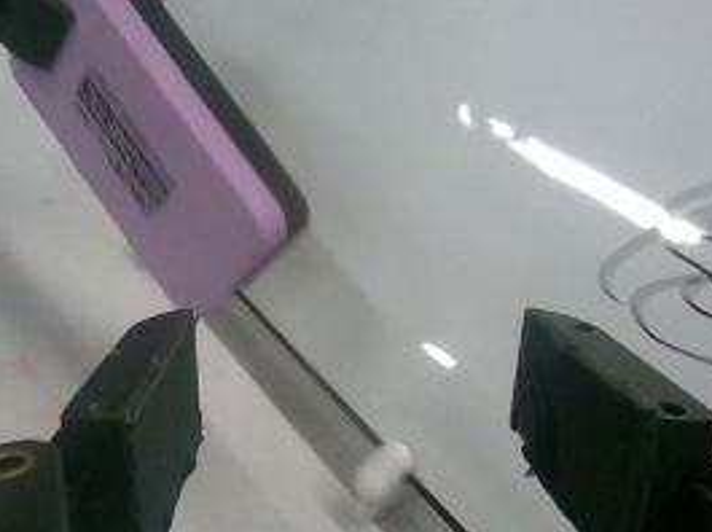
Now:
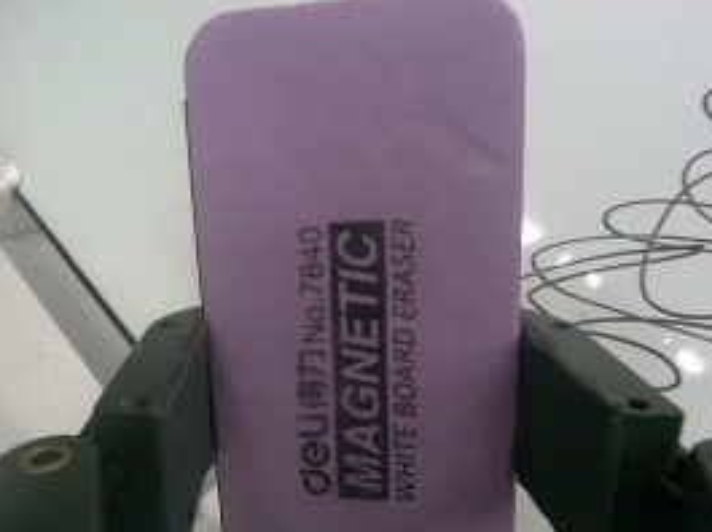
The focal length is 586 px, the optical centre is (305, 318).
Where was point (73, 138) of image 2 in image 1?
hidden
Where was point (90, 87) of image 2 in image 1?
hidden
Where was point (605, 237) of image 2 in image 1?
out of view
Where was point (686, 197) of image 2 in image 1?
out of view
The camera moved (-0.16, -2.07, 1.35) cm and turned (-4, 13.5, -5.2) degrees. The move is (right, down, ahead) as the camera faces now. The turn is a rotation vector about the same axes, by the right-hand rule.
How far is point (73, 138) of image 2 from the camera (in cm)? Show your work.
In image 1: hidden, so can't triangulate
Depth by eye ≈ 24.8 cm
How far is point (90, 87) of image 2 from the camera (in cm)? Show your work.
In image 1: hidden, so can't triangulate
Depth by eye ≈ 25.1 cm
